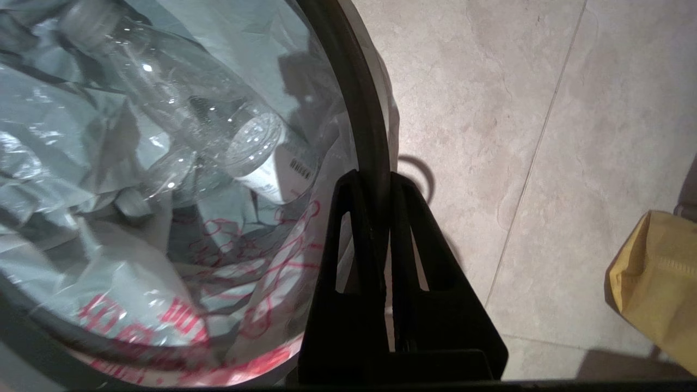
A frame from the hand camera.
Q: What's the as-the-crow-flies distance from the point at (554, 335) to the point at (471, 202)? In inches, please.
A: It comes to 9.9 inches.
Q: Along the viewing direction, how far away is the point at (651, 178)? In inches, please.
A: Somewhere near 18.5 inches.
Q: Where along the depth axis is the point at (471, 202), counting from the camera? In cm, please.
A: The camera is 47.6 centimetres from the point at (471, 202).
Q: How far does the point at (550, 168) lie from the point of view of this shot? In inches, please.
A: I'd say 18.3 inches.
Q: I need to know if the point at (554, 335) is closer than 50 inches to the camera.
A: Yep.
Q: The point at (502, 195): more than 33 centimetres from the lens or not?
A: Yep.
